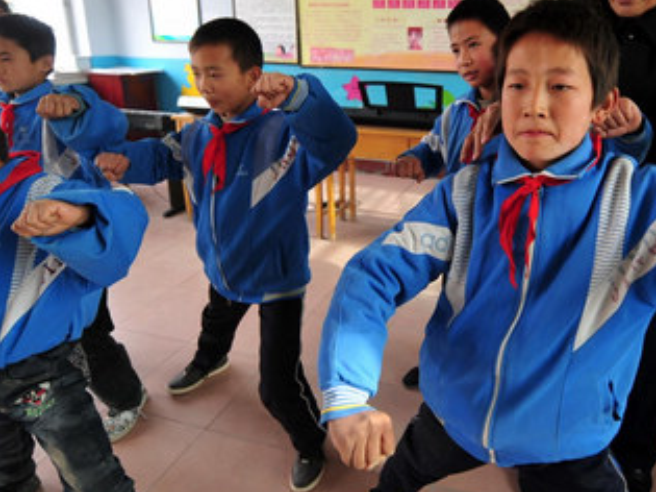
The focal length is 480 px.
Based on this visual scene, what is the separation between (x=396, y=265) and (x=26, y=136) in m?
1.73

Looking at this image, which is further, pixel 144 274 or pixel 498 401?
pixel 144 274

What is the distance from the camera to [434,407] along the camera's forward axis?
1037 mm

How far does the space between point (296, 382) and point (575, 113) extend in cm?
120

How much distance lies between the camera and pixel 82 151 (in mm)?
1889

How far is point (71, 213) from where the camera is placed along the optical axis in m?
1.01

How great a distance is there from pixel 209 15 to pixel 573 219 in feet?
17.9

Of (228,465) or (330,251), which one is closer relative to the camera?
(228,465)

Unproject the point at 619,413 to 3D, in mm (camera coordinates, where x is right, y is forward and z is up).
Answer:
(553, 868, -316)

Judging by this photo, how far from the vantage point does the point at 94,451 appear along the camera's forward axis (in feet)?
4.47

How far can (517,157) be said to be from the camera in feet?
2.75

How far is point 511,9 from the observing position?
394 centimetres

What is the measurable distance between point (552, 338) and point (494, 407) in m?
0.17

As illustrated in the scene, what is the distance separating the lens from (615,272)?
764 mm

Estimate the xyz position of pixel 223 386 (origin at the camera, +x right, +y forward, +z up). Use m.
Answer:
(-0.39, 2.24, -0.56)

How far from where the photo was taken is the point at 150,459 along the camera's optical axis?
1920mm

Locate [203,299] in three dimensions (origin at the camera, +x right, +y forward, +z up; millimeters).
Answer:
(-652, 2988, -273)

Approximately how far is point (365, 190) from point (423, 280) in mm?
3768

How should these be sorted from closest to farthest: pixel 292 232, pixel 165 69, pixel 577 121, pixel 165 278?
pixel 577 121 < pixel 292 232 < pixel 165 278 < pixel 165 69

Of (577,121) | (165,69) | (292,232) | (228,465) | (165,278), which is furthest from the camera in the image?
(165,69)

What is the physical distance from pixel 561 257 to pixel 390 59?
13.9ft

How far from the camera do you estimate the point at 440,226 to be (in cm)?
91
